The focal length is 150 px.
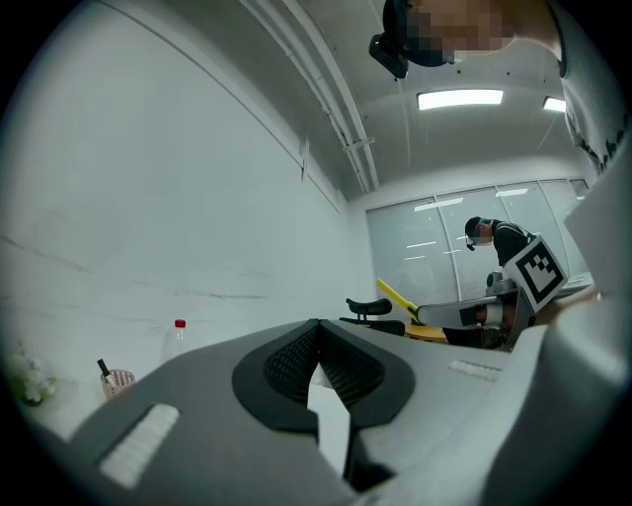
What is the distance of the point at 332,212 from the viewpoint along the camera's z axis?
1639 millimetres

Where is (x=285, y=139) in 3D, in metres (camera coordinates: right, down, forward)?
(-0.245, -0.886, 1.005)

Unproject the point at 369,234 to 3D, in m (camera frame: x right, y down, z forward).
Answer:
(0.756, -0.244, 2.057)

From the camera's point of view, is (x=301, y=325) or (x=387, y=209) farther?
(x=387, y=209)

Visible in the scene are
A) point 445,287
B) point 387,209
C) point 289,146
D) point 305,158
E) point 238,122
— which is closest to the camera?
point 238,122

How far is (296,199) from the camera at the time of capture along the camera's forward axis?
1041 mm

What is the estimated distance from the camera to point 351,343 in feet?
0.250

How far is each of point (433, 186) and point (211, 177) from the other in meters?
2.558

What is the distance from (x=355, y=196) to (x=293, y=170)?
150.7 centimetres

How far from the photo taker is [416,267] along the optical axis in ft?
5.460

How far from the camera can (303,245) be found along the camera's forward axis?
3.381 ft

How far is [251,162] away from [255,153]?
8.5cm

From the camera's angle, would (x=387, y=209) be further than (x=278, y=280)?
Yes

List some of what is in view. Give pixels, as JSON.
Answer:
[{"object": "knife", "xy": [398, 296]}]

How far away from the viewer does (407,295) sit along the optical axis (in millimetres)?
1633

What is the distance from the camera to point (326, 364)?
0.312 feet

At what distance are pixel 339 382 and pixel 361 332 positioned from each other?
0.127 feet

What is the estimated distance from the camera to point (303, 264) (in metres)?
0.995
